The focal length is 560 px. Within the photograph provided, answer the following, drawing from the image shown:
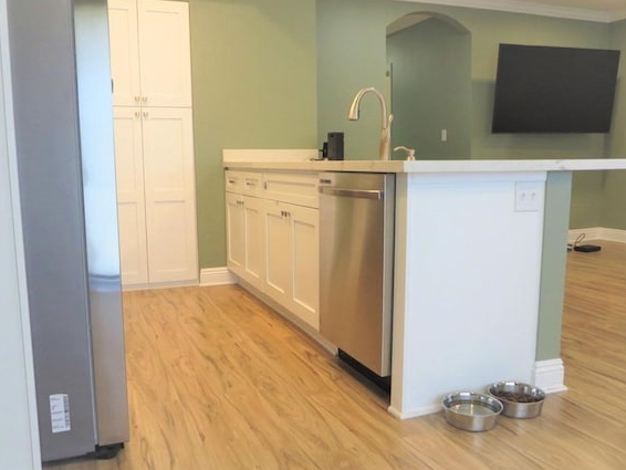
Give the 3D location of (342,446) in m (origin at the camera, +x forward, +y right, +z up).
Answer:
(1.87, 0.10, -0.70)

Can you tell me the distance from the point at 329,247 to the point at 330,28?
9.78ft

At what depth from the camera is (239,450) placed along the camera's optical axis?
72.7 inches

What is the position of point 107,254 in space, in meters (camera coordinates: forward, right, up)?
(1.70, -0.62, -0.06)

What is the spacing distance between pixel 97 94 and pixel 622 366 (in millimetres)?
2483

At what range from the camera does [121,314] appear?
5.73ft

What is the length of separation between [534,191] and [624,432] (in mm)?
908

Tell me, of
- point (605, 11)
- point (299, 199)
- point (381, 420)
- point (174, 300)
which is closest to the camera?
point (381, 420)

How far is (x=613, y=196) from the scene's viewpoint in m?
6.34

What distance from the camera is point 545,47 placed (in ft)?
18.1

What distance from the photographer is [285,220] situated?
3.05 meters

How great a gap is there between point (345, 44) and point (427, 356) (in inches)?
138

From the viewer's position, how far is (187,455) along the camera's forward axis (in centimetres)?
182

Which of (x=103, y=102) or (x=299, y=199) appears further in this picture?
(x=299, y=199)

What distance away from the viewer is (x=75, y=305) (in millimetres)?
1663

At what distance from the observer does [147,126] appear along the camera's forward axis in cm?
404

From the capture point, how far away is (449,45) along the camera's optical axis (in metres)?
5.89

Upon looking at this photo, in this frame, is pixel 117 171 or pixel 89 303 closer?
pixel 89 303

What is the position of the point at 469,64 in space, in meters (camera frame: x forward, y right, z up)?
(5.63, 1.56, 1.69)

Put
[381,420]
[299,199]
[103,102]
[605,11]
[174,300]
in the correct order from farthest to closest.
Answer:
[605,11], [174,300], [299,199], [381,420], [103,102]

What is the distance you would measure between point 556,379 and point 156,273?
2851 mm

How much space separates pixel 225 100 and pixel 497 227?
2679 mm

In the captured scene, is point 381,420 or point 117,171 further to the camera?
point 117,171
